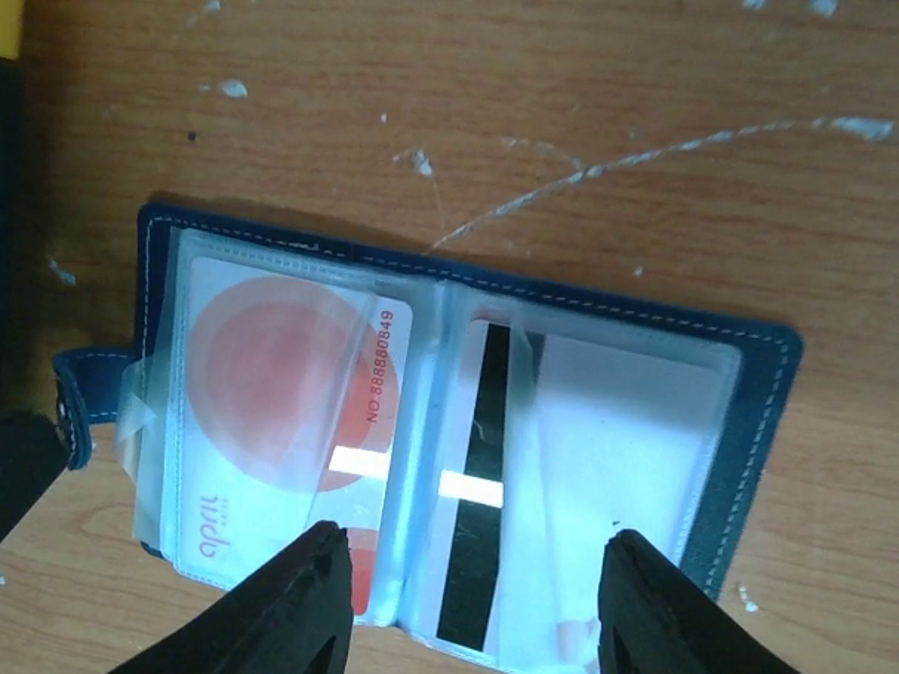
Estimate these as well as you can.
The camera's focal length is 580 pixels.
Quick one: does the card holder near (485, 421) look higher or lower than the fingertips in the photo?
The card holder near (485, 421) is higher in the photo.

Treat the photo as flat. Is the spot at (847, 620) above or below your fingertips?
The spot at (847, 620) appears below the fingertips in the photo.

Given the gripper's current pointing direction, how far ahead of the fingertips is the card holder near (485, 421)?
Something like 4.0 cm.

